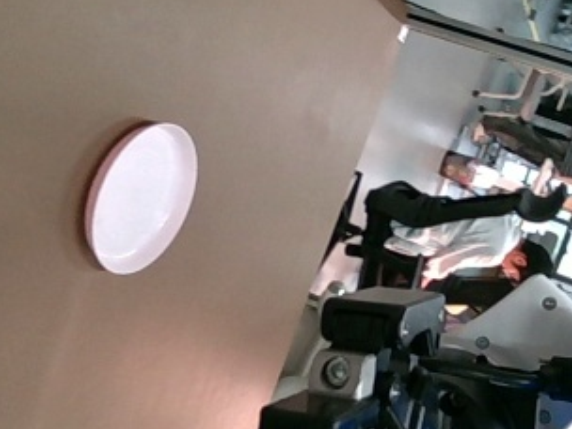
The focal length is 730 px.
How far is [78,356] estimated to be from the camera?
88.5 cm

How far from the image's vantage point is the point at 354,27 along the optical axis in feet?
4.181

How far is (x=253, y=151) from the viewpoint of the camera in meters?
1.103

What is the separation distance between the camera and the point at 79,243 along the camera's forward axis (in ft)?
2.672

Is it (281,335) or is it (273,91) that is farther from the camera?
(281,335)

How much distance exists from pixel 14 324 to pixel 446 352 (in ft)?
1.847

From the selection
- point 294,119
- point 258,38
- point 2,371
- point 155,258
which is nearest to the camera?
point 2,371

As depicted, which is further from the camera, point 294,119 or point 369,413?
point 294,119

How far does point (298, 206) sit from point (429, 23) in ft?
1.644

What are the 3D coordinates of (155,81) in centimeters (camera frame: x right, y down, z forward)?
(-14.5, -14.9, 83.3)

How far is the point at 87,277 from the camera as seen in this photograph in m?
0.850

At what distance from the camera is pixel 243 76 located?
0.999m

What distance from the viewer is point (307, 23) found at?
1116mm

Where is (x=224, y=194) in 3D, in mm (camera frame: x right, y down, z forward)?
(-87, -29, 1072)

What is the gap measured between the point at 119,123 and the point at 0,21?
0.199 metres

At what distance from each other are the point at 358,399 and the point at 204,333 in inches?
39.08

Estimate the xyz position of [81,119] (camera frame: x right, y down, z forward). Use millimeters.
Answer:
(-202, -95, 748)

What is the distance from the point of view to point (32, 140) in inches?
27.53

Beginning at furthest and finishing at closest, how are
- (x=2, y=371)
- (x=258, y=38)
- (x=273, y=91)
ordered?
(x=273, y=91)
(x=258, y=38)
(x=2, y=371)

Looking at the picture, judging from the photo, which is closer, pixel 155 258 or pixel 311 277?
pixel 155 258

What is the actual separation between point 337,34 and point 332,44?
1.9 cm

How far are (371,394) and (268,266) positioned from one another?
1.102 metres

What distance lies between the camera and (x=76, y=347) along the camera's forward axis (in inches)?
34.45
